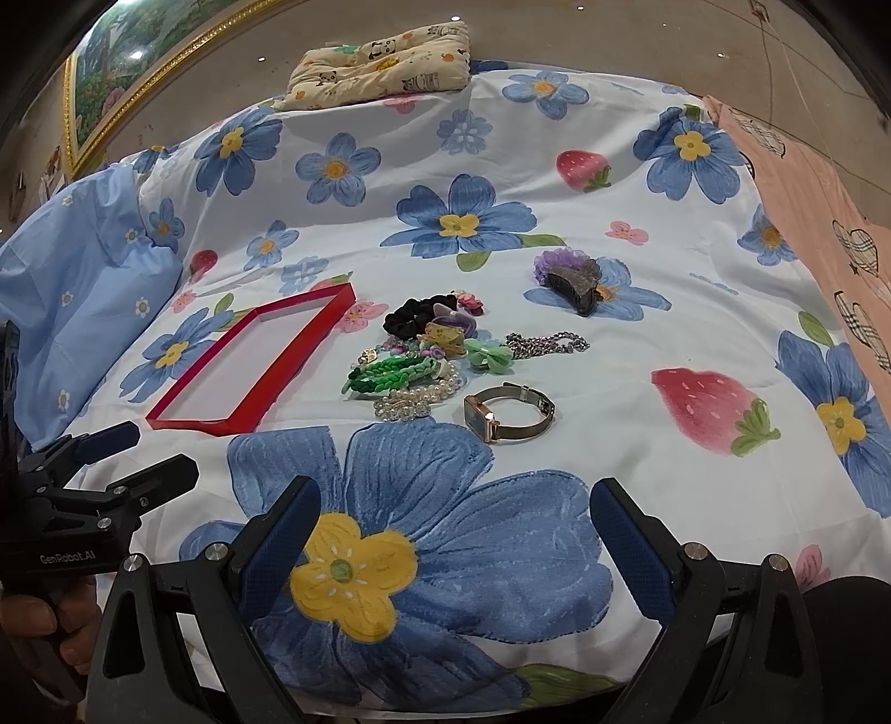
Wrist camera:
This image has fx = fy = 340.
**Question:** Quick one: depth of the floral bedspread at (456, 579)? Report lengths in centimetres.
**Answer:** Approximately 16.2 cm.

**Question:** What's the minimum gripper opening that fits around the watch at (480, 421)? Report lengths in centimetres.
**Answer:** Close to 6.7 cm.

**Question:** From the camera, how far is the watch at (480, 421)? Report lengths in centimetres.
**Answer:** It's 23.4 cm away.

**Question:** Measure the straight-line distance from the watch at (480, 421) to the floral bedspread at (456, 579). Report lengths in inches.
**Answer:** The distance is about 4.3 in.

